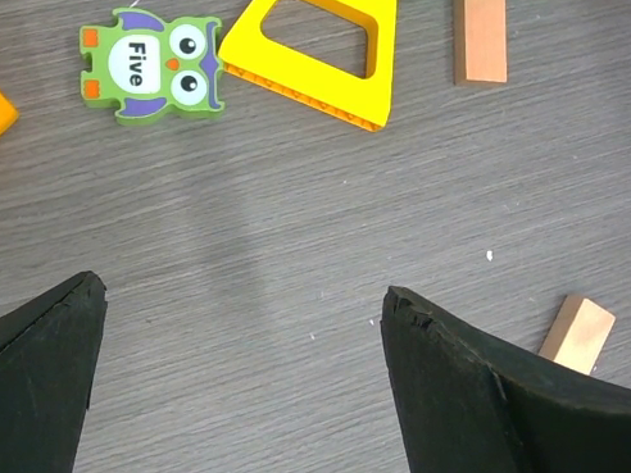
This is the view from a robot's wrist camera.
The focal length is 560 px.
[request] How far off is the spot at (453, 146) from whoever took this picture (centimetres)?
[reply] 32.7 centimetres
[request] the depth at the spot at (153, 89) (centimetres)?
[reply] 26.2 centimetres
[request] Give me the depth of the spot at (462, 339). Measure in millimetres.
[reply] 103 millimetres
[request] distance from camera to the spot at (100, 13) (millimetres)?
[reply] 272 millimetres
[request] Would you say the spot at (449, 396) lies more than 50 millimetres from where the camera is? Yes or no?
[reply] yes
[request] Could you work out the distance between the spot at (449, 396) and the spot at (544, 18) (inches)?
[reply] 12.3 inches
